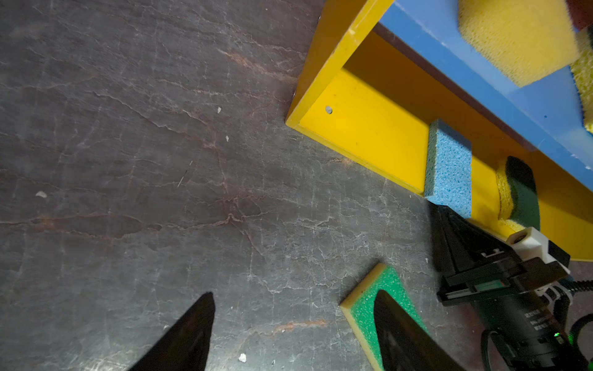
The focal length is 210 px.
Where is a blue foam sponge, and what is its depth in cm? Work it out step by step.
Pixel: (447, 184)
Opposite edges: (447, 205), (448, 125)
Apparent size = √((448 − 447)² + (205 − 125)²) = 80 px
True size ≈ 11.6 cm
Depth = focal length × true size / apparent size = 210 × 11.6 / 80 = 30.4 cm
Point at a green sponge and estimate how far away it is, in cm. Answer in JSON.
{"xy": [357, 305], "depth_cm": 20.3}
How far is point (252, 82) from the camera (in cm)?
23.2
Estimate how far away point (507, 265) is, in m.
0.196
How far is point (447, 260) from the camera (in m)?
0.250
